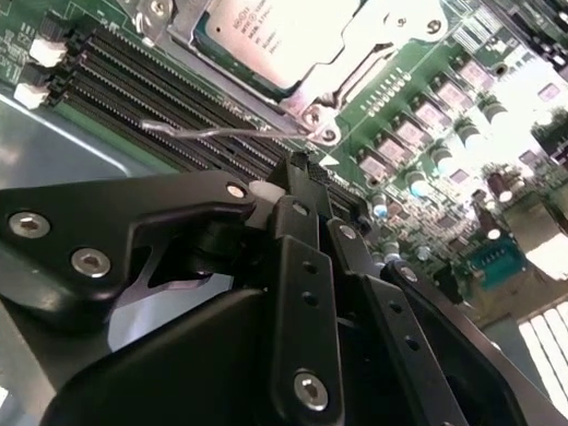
(1) So is the surface at (552, 412) further from the camera than 6 centimeters, would you say? Return a boolean.
Solution: true
(2) Estimate the true distance between the surface at (0, 32) and the surface at (252, 260). Answer in cm.
Solution: roughly 13.7 centimeters
(3) Is it the surface at (252, 260) or the surface at (310, 201) that's closer to the camera?
Solution: the surface at (252, 260)
(4) depth of the surface at (0, 32)
Answer in cm.
Solution: roughly 15.7 centimeters
(5) Camera-to-surface at (357, 413) range in cm?
Solution: roughly 7.4 centimeters
